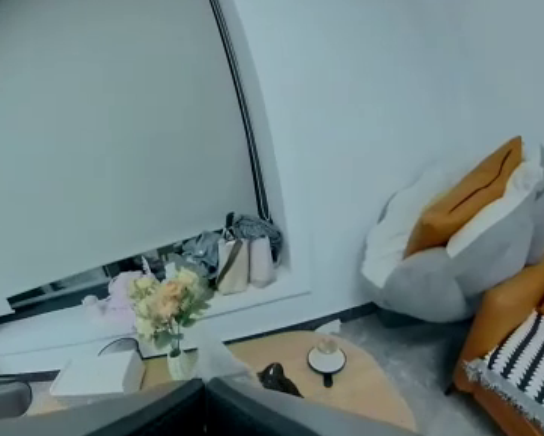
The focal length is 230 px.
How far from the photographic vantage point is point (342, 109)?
99.4 cm

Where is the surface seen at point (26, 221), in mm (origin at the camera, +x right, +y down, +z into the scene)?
(-1232, -72, 767)

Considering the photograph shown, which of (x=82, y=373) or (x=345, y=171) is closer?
(x=82, y=373)

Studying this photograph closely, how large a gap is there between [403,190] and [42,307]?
2193 mm

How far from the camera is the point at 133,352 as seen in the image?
1.465 feet

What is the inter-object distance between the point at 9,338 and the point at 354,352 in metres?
1.839

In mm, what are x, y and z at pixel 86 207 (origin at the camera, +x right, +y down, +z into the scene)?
(-883, -100, 896)

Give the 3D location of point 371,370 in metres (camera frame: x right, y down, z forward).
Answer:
(0.231, 0.306, 0.419)

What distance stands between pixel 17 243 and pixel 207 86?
129.3 centimetres

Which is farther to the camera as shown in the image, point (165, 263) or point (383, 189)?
point (165, 263)

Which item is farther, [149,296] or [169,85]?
[169,85]

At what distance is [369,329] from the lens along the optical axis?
3.556 feet

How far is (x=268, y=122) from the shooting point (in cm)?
92.3

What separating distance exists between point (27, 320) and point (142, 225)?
3.614ft

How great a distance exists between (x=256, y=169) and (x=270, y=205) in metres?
0.194

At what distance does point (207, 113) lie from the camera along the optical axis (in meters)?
1.065

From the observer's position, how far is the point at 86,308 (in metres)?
0.818

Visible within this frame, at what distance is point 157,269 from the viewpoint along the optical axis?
1.227 meters

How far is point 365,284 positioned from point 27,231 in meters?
1.643

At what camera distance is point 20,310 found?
2.753 ft

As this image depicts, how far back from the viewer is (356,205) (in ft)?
3.527
